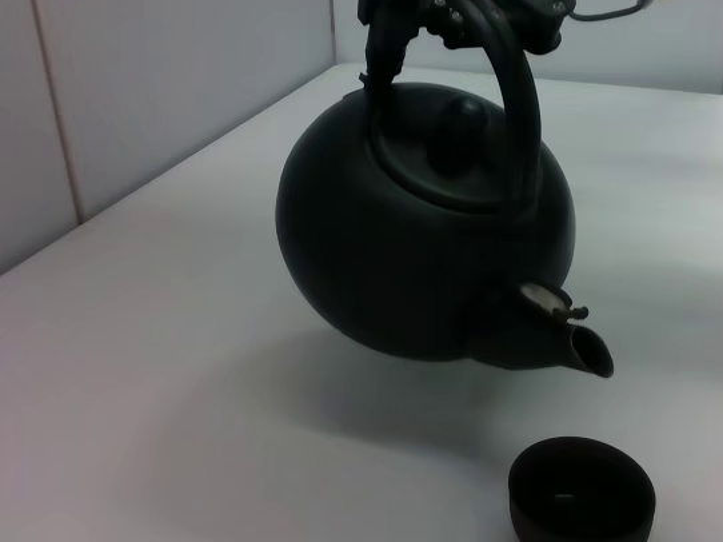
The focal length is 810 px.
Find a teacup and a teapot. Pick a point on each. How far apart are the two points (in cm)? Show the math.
Teacup: at (580, 494), depth ≈ 31.0 cm
Teapot: at (427, 236), depth ≈ 30.3 cm
Offset in the image plane ≈ 11.4 cm
Depth offset = 31.0 − 30.3 = 0.7 cm
Distance = √(offset in the image plane² + depth offset²) = √(11.4² + 0.7²) = 11.4 cm
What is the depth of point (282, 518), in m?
0.318
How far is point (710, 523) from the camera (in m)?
0.315
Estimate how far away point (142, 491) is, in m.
0.331
